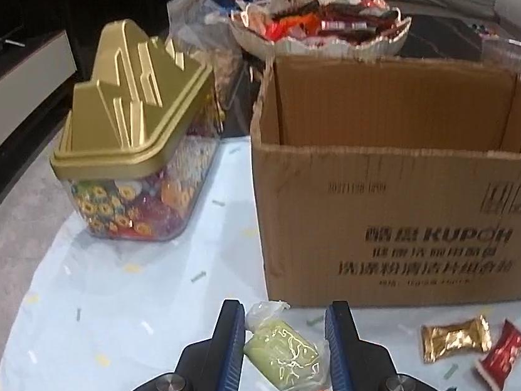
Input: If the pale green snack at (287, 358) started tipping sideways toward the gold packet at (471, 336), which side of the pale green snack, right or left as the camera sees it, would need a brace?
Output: right
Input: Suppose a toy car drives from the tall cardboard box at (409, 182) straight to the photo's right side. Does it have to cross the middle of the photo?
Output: no
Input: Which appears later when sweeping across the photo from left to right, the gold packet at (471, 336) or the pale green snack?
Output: the gold packet
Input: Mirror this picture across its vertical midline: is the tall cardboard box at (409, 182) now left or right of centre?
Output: left
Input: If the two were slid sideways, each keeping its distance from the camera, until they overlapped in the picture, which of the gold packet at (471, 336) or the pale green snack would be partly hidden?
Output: the gold packet
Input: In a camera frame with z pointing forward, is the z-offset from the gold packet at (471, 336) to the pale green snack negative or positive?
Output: negative
